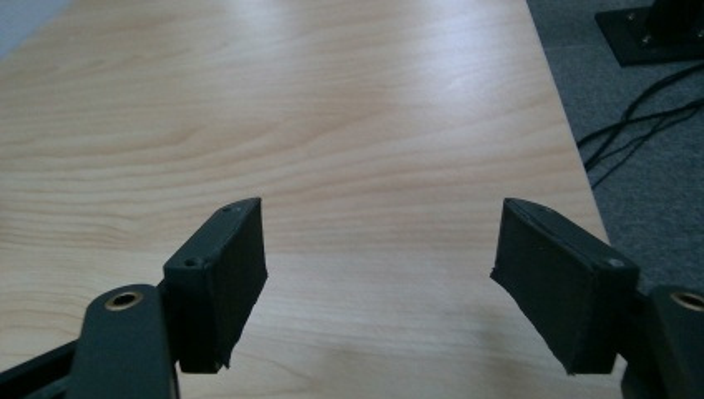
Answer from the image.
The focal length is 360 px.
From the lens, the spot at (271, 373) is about 12 centimetres away.
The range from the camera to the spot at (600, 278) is 7 centimetres.
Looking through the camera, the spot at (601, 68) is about 113 centimetres away.
